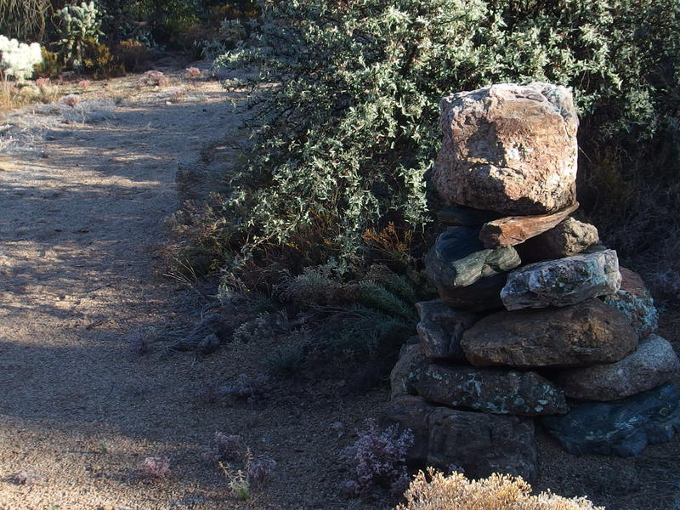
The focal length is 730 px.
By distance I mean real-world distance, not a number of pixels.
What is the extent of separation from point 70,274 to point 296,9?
368 centimetres

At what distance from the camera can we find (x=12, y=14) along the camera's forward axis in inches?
684

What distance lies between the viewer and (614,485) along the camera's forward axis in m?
3.93

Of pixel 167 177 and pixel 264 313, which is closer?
pixel 264 313

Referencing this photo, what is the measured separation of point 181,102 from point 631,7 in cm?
910

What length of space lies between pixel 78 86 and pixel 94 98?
152 centimetres

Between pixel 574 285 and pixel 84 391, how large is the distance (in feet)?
12.3

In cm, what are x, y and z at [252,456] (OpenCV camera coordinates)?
(-54, 125, 454)

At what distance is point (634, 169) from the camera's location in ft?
23.2

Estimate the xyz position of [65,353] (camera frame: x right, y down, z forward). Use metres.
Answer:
(-2.38, 0.85, 6.37)

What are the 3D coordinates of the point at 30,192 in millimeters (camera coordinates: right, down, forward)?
(-4342, -876, 10266)

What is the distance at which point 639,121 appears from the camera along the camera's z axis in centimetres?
693

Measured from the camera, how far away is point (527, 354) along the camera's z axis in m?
4.24

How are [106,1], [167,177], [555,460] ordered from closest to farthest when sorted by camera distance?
[555,460] < [167,177] < [106,1]

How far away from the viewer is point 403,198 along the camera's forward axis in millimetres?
6641

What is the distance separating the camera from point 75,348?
254 inches

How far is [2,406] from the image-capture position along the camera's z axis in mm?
5457

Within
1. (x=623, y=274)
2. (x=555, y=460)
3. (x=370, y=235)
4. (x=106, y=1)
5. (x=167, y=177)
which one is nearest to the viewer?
(x=555, y=460)

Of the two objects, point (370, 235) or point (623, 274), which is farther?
point (370, 235)

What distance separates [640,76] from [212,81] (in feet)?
33.1

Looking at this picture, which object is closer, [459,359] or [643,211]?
[459,359]

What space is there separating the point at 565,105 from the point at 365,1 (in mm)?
2813

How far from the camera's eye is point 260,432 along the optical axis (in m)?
4.94
